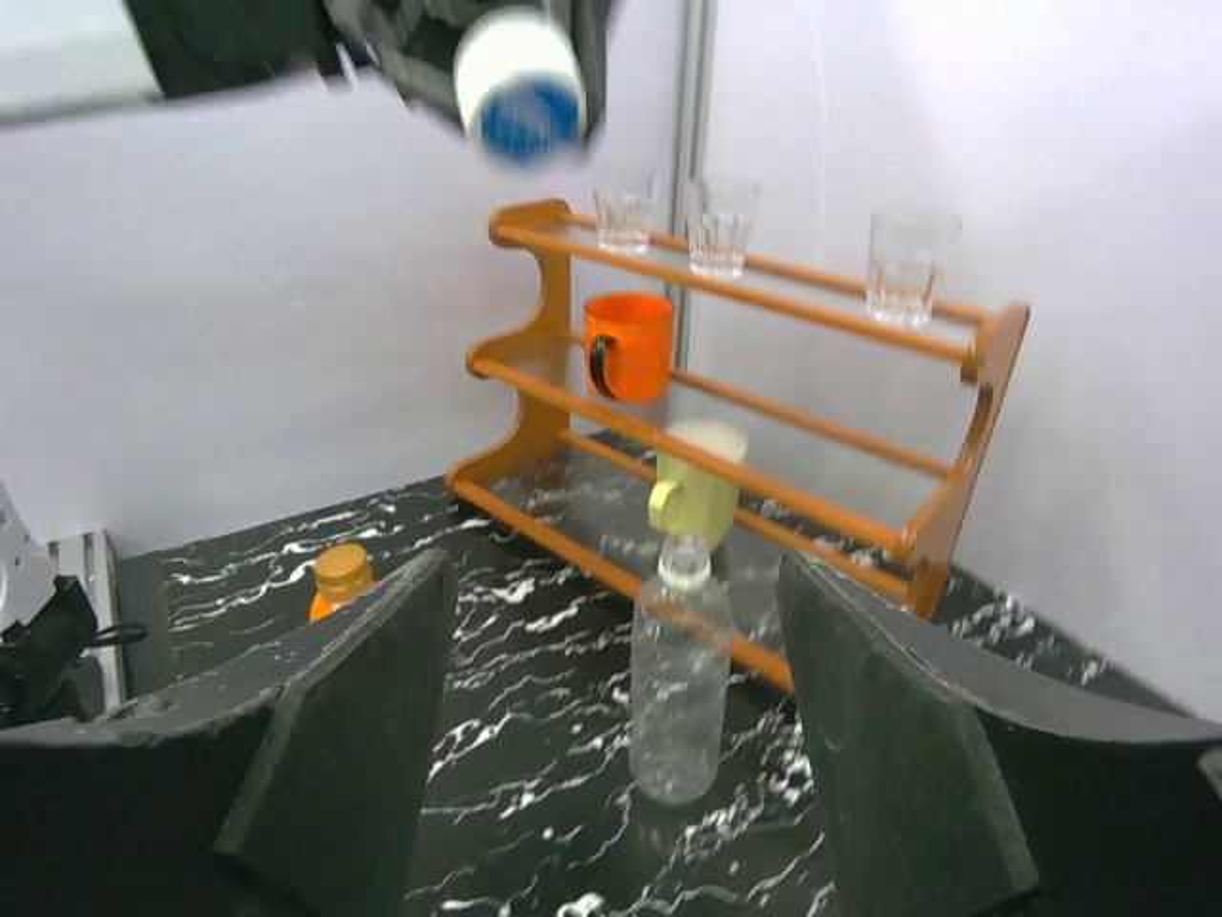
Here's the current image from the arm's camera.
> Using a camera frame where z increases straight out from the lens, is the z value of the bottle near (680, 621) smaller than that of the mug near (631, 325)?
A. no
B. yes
B
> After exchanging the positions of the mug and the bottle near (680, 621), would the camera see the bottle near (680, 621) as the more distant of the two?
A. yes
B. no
A
